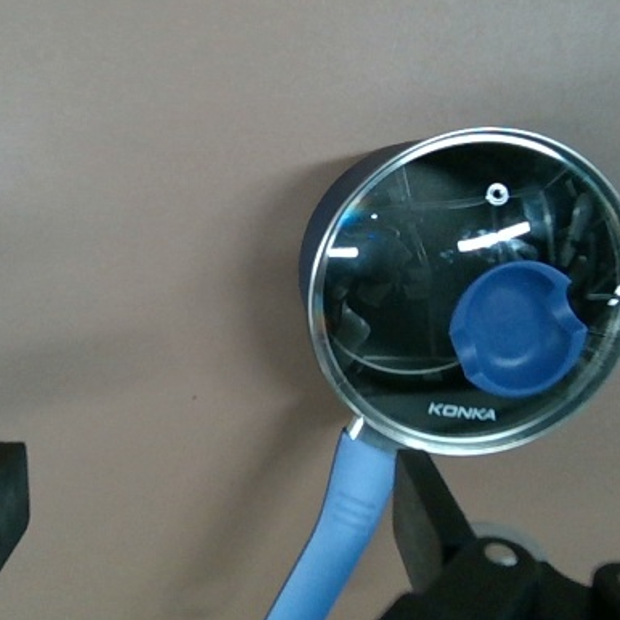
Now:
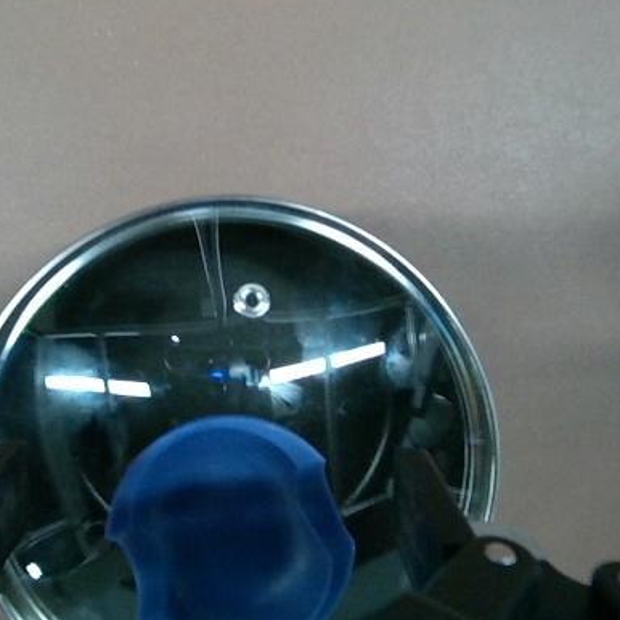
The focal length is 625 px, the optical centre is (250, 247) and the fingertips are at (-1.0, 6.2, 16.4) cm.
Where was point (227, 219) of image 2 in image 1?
[469, 142]
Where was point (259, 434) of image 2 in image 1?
[531, 268]
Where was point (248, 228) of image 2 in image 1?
[480, 145]
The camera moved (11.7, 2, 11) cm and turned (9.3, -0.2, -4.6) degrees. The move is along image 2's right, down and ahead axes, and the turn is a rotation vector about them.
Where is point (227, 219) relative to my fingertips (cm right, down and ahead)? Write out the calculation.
In image 1: (469, 142)
Lens distortion: small
Corrected for the turn = (469, 142) rotated by (-9.3, 0.2, 4.6) degrees = (472, 262)
Parallax in x = 472 - 227 = 245 px
Pixels from centre = 472 - 250 = 222 px
Depth = (focal length * move right - pixels from centre * move ahead) / parallax = (625 * 11.7 - 222 * 11) / 245 = (7312.5 - 2442) / 245 = 4870.5 / 245 = 19.9 cm
Right of the camera = (x - centre x) * depth / focal length = (227 - 250) * 19.9 / 625 = -0.7 cm
Down from the camera = (y - centre y) * depth / focal length = (219 - 247) * 19.9 / 625 = -0.9 cm
Offset = (right, down, depth) - fingertips = (-0.7, -0.9, 19.9) - (-1.0, 6.2, 16.4) = (0.3, -7.1, 3.5) cm
If I closed now, would that point be between the fingertips? no
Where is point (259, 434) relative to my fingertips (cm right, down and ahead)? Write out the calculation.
In image 1: (531, 268)
Lens distortion: small
Corrected for the turn = (531, 268) rotated by (-9.3, 0.2, 4.6) degrees = (533, 394)
Parallax in x = 533 - 259 = 274 px
Pixels from centre = 533 - 250 = 283 px
Depth = (focal length * move right - pixels from centre * move ahead) / parallax = (625 * 11.7 - 283 * 11) / 274 = (7312.5 - 3113) / 274 = 4199.5 / 274 = 15.3 cm
Right of the camera = (x - centre x) * depth / focal length = (259 - 250) * 15.3 / 625 = 0.2 cm
Down from the camera = (y - centre y) * depth / focal length = (434 - 247) * 15.3 / 625 = 4.6 cm
Offset = (right, down, depth) - fingertips = (0.2, 4.6, 15.3) - (-1.0, 6.2, 16.4) = (1.2, -1.6, -1.1) cm
If I closed now, would that point be between the fingertips? maybe
